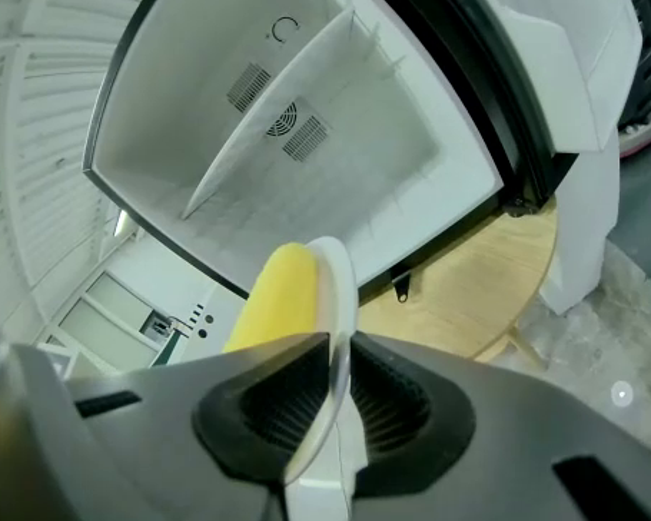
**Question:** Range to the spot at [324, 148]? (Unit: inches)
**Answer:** About 15.1 inches

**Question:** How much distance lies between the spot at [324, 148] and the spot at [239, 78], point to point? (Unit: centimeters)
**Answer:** About 20.9 centimeters

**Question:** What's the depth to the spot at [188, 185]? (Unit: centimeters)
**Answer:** About 33.9 centimeters

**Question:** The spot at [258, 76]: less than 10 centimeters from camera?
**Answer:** No

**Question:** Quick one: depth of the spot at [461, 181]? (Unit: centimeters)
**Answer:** About 24.8 centimeters

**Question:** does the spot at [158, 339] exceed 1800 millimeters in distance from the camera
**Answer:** Yes

